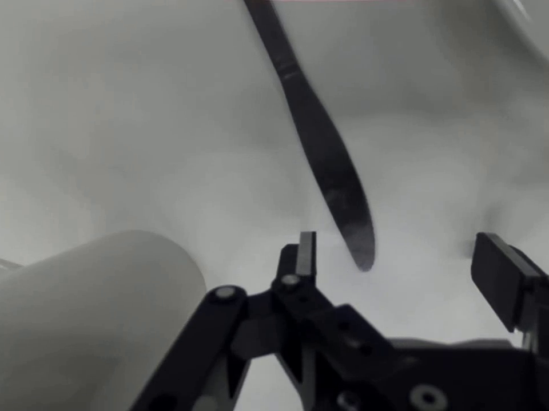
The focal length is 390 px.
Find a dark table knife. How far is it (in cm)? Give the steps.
Location: (325, 143)
Edges: (299, 138), (332, 123)
Size in the image = sqrt((332 - 299)^2 + (138 - 123)^2) = 36 px
Actual size ≈ 1.5 cm
Distance = focal length * actual size / size in the image = 390 * 1.5 / 36 = 16.2 cm
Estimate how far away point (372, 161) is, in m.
0.162
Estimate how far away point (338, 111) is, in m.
0.157
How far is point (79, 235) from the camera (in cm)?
19.2
